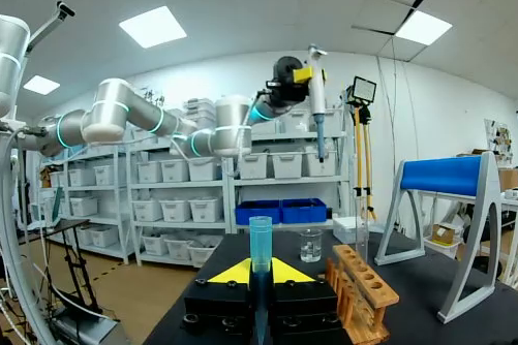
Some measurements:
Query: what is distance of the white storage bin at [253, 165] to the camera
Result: 1.99 metres.
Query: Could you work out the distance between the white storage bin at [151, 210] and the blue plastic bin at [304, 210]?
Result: 1.58 metres.
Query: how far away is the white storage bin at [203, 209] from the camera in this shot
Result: 2.12 metres.
